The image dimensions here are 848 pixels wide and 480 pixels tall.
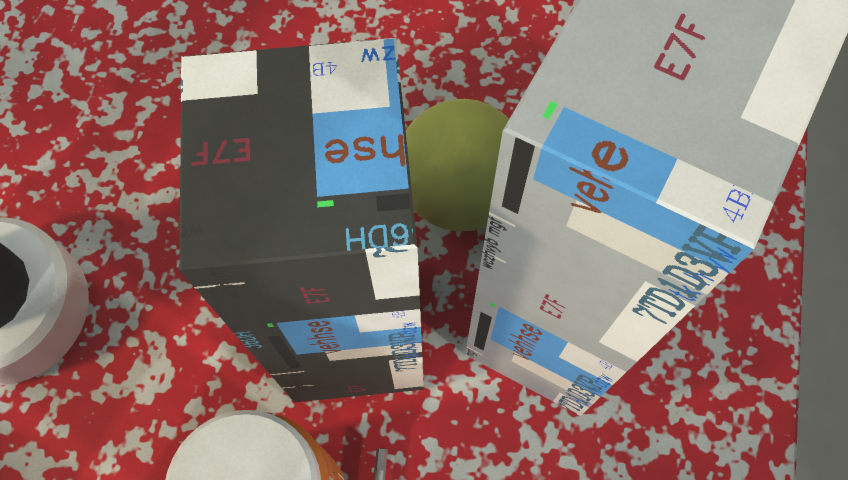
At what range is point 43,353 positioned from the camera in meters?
0.400

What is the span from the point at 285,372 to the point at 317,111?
0.476ft

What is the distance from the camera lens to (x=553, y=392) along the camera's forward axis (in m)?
0.393

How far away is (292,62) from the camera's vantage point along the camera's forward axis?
0.245 m

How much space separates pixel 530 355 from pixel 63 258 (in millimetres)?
232

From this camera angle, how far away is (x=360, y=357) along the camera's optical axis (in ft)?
1.101

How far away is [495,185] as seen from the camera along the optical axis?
0.228m

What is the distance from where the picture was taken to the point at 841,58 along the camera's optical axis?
1000 millimetres

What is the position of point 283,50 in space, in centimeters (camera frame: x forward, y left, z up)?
(24.7, 4.2, 5.6)

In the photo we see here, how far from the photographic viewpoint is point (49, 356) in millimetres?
406

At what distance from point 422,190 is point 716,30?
0.205 m

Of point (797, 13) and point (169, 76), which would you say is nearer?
point (797, 13)

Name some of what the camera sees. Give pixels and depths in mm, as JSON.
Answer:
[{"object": "ball", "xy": [455, 162], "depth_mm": 387}]

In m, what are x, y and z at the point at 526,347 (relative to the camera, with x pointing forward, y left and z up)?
(0.351, -0.043, -0.046)

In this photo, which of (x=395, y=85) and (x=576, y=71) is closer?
(x=576, y=71)

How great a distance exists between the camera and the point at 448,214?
400 mm

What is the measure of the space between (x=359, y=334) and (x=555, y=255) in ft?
0.287

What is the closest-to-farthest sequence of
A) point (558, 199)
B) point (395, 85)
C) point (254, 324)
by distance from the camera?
1. point (558, 199)
2. point (395, 85)
3. point (254, 324)
